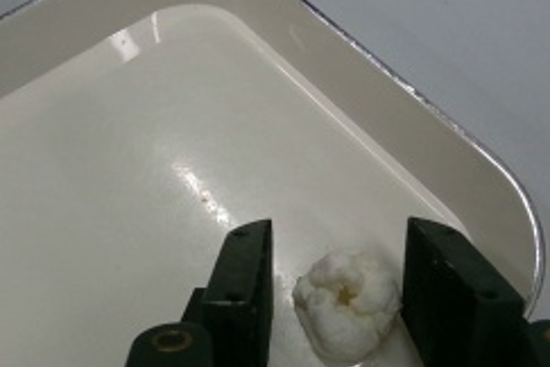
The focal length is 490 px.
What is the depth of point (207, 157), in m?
0.134
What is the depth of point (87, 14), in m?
0.149
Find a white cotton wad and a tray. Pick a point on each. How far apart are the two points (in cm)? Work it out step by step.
White cotton wad: at (347, 291), depth ≈ 10.4 cm
Tray: at (159, 109), depth ≈ 14.3 cm
Gap in the image plane ≈ 6.9 cm
Depth gap = 14.3 − 10.4 = 3.9 cm
Total distance = √(gap in the image plane² + depth gap²) = √(6.9² + 3.9²) = 7.9 cm
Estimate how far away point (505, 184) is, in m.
0.107
